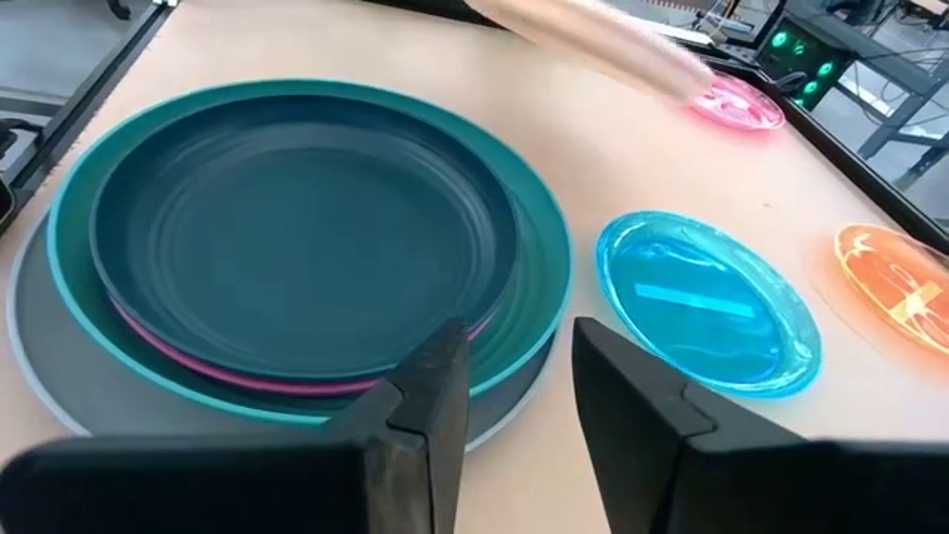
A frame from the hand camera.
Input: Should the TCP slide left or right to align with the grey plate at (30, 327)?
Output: Easy: left.
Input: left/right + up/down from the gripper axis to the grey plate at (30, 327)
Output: Move the gripper 19.1 cm left and 3.4 cm down.
